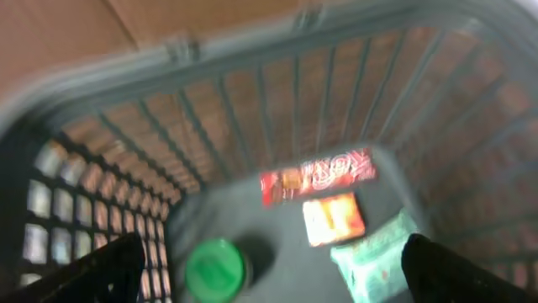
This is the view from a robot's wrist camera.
Query: If this image is rotated 90 degrees counterclockwise, would the red packet at (317, 175) end up below or above the gripper?
Result: Above
Query: After mirroring the image horizontally, which of the two has the larger x coordinate, the red packet at (317, 175) or the green round lid at (215, 268)?
Result: The green round lid
Query: To bring the green round lid at (215, 268) and the gripper together by moving only the gripper, which way should it go in the camera view: right or left?
Result: Left
Query: In photo terms, if a rope tied to the pale green bag at (369, 263) is pulled rightwards, does the pale green bag at (369, 263) move toward the centre or away from the centre?
Result: Away from the centre
Query: Taking the top-left corner as the origin, which would have the minimum y pixel coordinate, the red packet at (317, 175) or the green round lid at (215, 268)?
Result: The red packet
